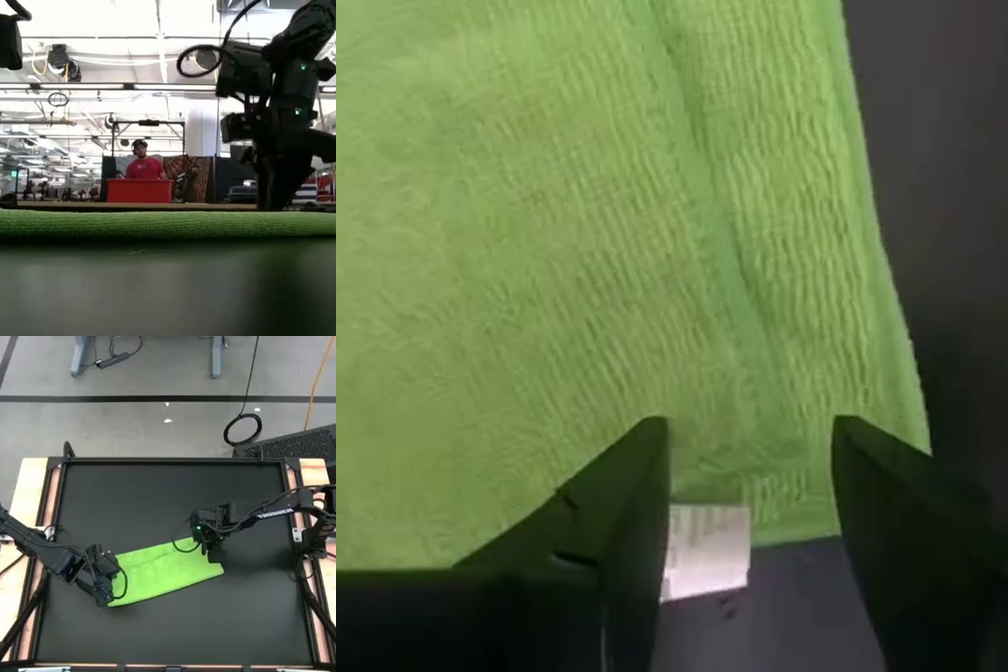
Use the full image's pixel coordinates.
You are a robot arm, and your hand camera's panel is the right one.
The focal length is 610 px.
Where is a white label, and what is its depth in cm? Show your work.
Pixel: (704, 543)
Endpoints: (704, 593), (707, 504)
Size in pixels = √((707 − 704)² + (593 − 504)²) = 89 px
True size ≈ 1.9 cm
Depth = focal length × true size / size in pixels = 610 × 1.9 / 89 = 13.0 cm
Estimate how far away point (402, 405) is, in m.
0.115
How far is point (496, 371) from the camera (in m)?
0.116
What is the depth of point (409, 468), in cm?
11.6
